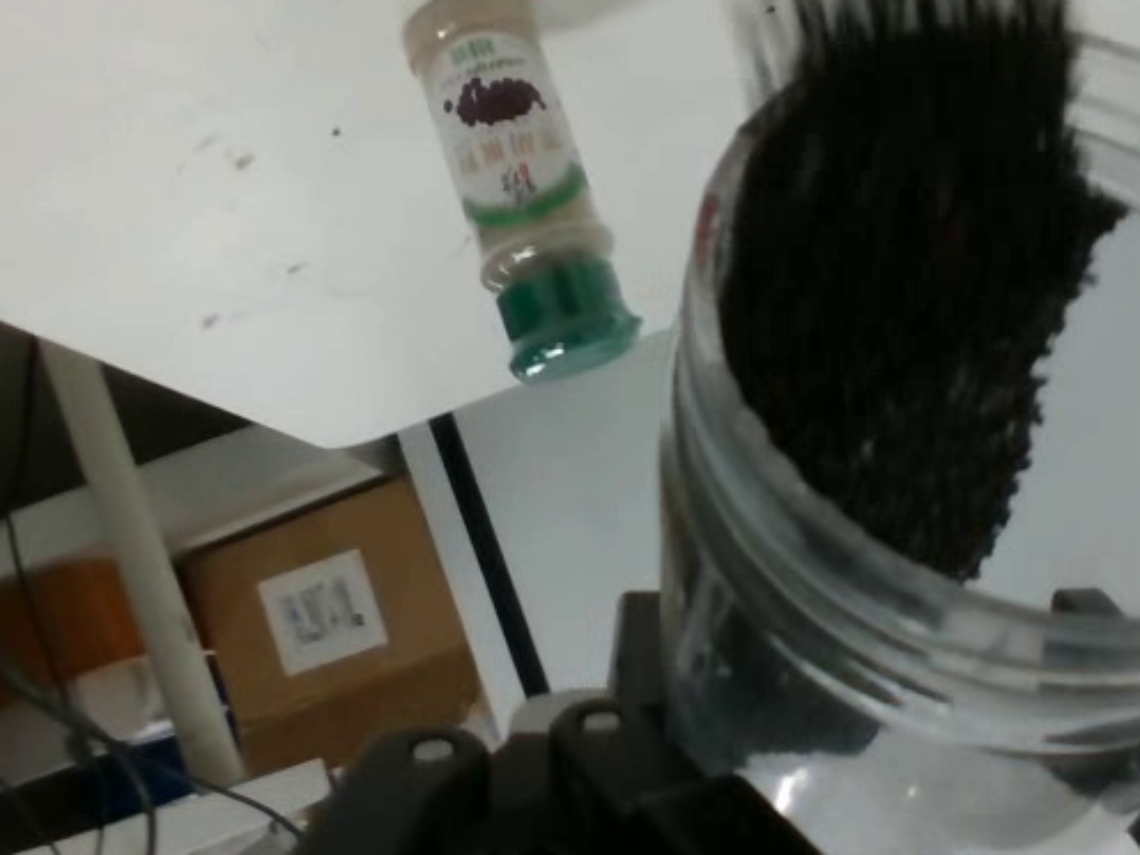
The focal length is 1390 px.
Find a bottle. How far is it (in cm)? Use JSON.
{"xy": [479, 63], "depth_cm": 37.3}
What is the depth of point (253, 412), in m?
0.687
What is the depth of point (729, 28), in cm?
45.8
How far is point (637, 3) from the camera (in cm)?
41.8
